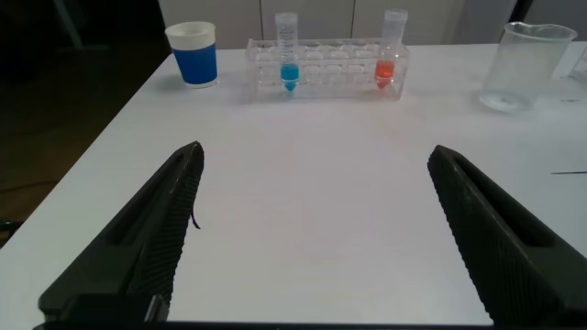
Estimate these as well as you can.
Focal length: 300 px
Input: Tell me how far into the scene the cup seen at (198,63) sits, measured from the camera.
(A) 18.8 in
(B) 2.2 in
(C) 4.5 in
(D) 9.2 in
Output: (A)
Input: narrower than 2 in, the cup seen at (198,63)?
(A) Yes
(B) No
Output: (B)
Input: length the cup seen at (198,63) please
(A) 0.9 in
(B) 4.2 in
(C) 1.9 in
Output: (B)
